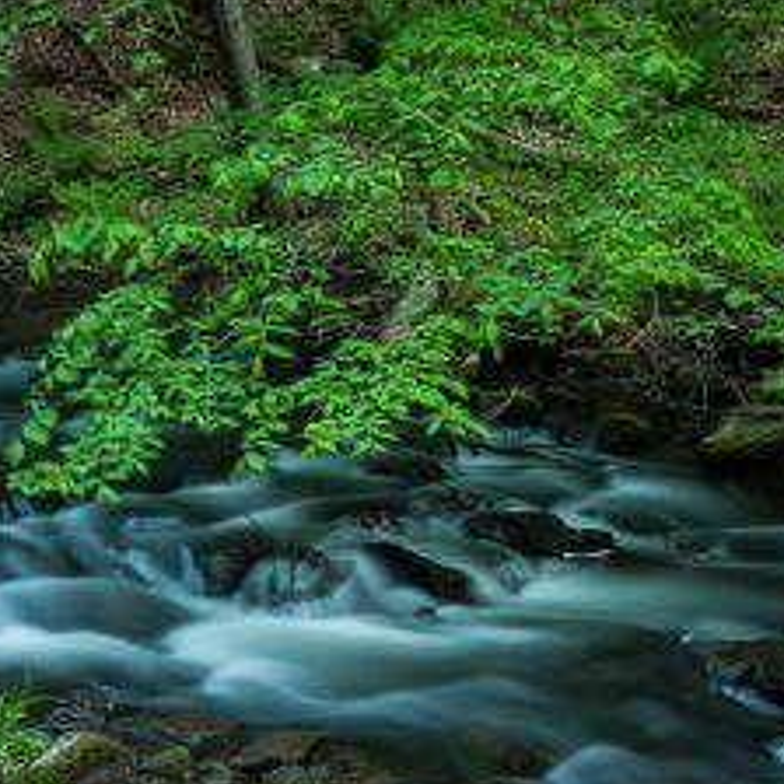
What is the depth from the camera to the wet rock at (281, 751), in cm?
515.0
